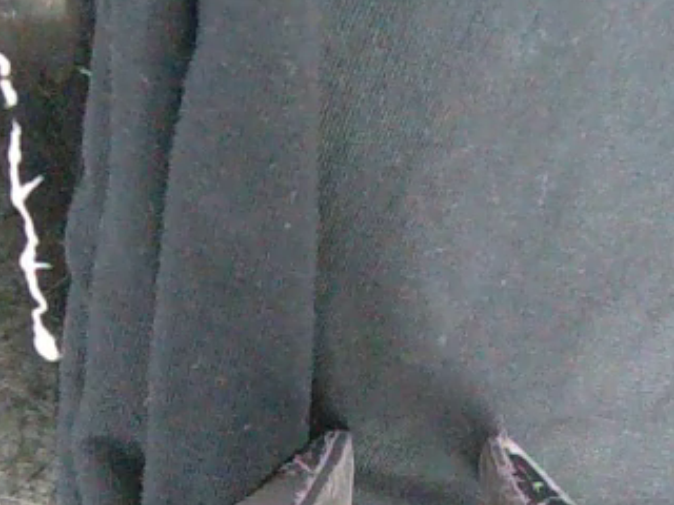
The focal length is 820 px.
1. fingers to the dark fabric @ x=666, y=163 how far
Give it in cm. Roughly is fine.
The Euclidean distance from the gripper fingertips to the dark fabric is 7 centimeters.
